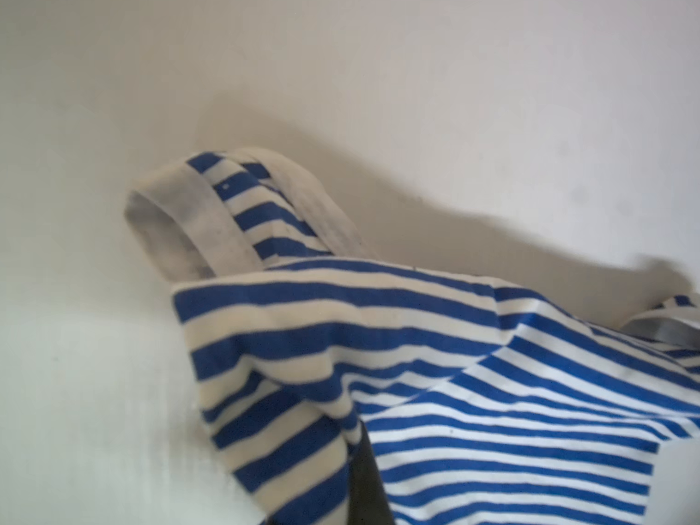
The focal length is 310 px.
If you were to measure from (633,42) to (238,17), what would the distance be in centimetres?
16.1

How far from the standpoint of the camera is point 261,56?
4.18 inches

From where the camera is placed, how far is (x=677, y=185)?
15.7 cm

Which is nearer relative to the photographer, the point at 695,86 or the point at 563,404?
the point at 563,404

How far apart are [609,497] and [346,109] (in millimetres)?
196

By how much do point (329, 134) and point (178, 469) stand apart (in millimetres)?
144

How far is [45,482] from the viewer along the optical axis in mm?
115

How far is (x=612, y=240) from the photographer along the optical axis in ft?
0.50

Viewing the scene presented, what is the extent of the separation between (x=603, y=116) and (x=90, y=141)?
20.2 cm

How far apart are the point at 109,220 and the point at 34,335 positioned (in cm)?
4.8

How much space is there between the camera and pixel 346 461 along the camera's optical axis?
68mm

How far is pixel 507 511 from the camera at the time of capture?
0.451 ft

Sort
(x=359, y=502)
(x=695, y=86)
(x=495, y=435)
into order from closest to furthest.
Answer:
(x=359, y=502) < (x=495, y=435) < (x=695, y=86)

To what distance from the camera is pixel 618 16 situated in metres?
0.13

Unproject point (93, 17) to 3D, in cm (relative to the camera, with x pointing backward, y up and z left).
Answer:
(-9.3, 7.3, 8.2)

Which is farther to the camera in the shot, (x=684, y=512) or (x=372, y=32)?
(x=684, y=512)

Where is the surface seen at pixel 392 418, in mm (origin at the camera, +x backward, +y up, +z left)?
(-115, -54, -15)

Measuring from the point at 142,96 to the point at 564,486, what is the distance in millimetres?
221

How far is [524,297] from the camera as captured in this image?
0.12 meters

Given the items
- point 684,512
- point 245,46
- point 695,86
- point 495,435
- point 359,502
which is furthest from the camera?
point 684,512

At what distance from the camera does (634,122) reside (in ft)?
0.48

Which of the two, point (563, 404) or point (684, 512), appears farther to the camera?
point (684, 512)

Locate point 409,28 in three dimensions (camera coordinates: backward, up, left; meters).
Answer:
(-0.116, 0.081, -0.021)
